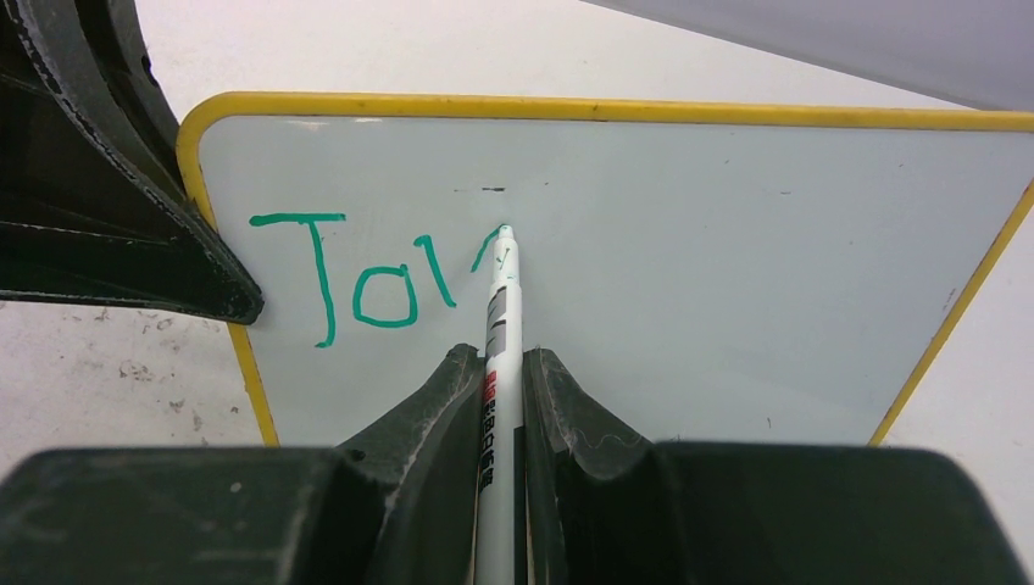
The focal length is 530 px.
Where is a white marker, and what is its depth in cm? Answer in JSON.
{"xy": [500, 555], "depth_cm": 9.5}
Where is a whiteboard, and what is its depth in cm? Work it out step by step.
Position in the image: (759, 255)
Edges: (248, 269), (989, 269)
Apparent size = 989 - 248 = 741 px
Real size ≈ 28.4 cm
Depth = focal length × real size / apparent size = 530 × 28.4 / 741 = 20.3 cm
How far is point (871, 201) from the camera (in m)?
0.190
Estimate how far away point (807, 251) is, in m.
0.199
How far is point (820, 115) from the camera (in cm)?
17.1
